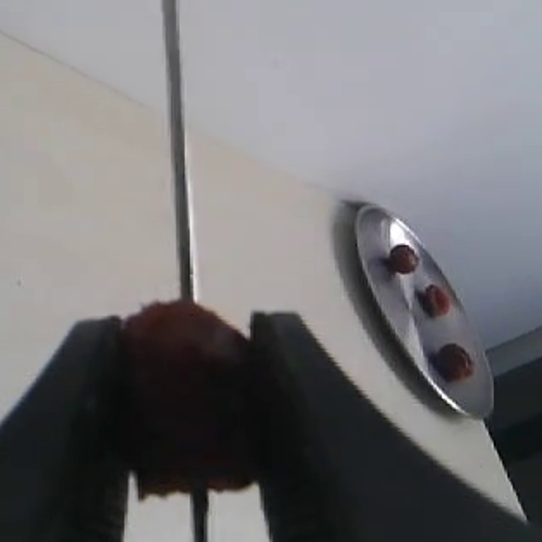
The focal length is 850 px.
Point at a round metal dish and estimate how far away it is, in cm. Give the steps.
Position in the image: (420, 334)
Edge pixels: (367, 205), (475, 416)
Span in pixels = √((475 − 367)² + (416 − 205)²) = 237 px
Actual span ≈ 20.3 cm
Depth = focal length × actual span / span in pixels = 850 × 20.3 / 237 = 72.8 cm
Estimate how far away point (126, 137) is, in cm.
54.5
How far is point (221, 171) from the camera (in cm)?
62.6
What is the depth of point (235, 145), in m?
0.663
